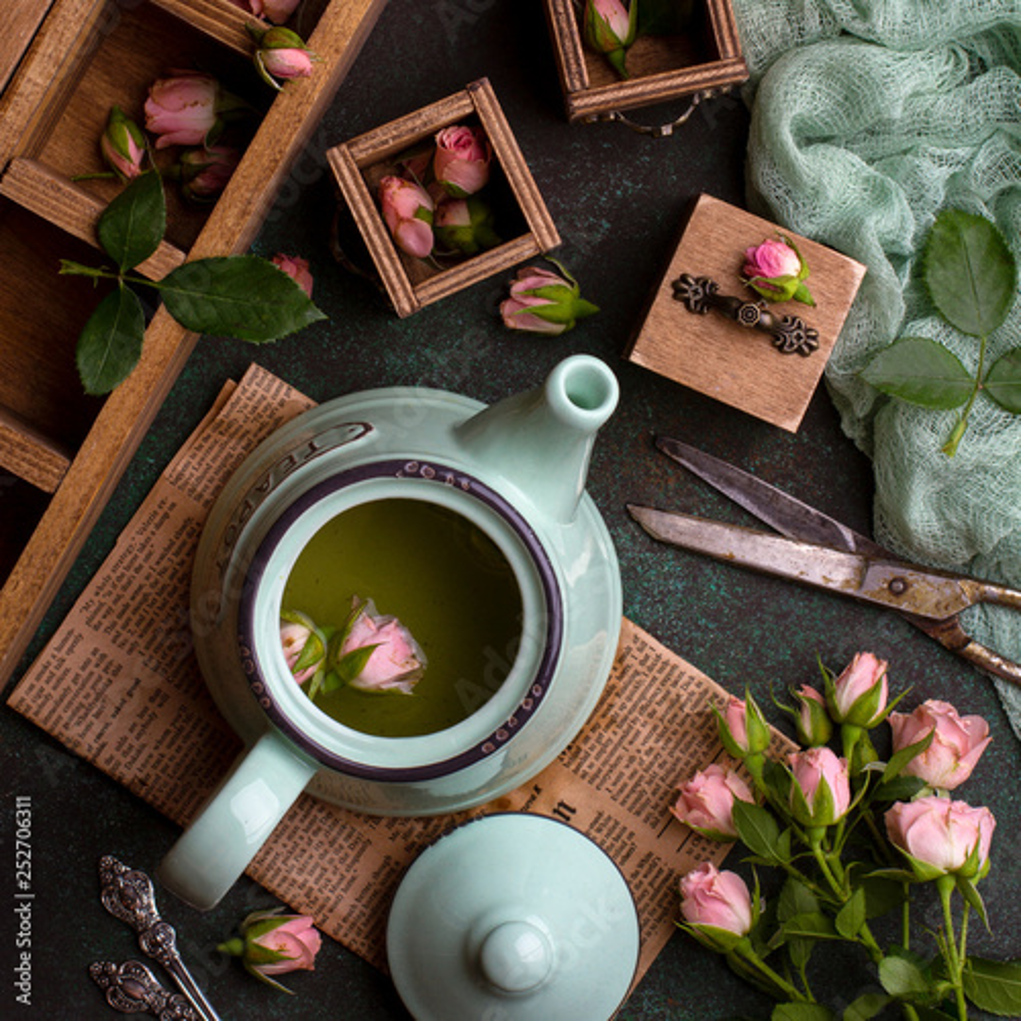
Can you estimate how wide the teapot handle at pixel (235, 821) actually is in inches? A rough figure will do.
Approximately 1 inch
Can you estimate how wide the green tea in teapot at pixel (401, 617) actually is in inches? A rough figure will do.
Approximately 3 inches
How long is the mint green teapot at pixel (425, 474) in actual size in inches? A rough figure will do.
Approximately 9 inches
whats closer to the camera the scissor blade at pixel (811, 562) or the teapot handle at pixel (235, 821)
The teapot handle
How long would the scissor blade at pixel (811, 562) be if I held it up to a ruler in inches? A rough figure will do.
Approximately 5 inches
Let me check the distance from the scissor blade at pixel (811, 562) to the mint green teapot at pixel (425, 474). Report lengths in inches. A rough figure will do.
Approximately 7 inches
